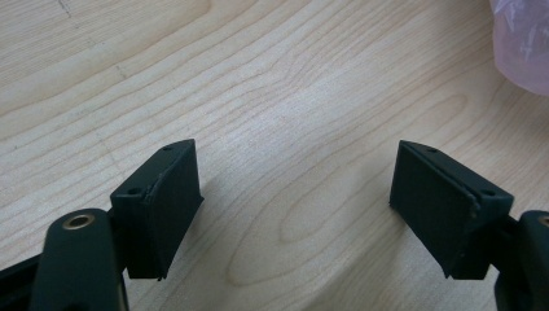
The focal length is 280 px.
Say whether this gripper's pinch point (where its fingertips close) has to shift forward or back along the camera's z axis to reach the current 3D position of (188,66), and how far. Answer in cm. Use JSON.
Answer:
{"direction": "forward", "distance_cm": 1.9}

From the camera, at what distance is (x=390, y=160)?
0.11 meters

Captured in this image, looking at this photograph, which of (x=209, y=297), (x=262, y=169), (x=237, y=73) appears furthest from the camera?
(x=237, y=73)

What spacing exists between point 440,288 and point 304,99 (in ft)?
0.28

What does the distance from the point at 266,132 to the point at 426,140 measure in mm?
66

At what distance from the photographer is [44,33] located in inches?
5.54

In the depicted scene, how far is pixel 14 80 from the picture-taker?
0.414 feet

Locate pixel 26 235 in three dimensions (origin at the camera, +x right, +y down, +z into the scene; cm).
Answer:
(-8.5, 2.8, 9.6)

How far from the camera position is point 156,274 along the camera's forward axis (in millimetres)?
67

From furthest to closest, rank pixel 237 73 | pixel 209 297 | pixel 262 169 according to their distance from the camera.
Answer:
pixel 237 73
pixel 262 169
pixel 209 297

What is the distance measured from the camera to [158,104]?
0.398 ft

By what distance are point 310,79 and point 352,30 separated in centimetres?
4.1

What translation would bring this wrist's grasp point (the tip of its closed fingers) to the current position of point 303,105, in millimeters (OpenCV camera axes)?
(3, -28, 9)

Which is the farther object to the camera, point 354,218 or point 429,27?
point 429,27

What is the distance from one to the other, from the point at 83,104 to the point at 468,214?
14.4cm

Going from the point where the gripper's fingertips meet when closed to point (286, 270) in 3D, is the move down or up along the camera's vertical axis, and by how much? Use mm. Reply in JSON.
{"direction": "down", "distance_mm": 31}

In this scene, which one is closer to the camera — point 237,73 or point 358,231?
point 358,231

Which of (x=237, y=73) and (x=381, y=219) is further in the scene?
(x=237, y=73)

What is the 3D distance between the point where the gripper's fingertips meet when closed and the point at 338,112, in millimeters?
31

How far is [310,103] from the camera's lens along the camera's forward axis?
122 millimetres

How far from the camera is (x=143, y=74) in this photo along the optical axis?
12.9 cm

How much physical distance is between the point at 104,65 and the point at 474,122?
16.8 cm

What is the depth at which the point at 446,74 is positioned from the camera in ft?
0.43

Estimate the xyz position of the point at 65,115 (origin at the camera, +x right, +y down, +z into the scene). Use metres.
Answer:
(-0.088, -0.017, 0.118)

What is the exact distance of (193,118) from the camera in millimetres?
118

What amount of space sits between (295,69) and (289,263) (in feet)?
0.28

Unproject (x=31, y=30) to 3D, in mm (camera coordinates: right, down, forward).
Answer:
(-122, -63, 141)
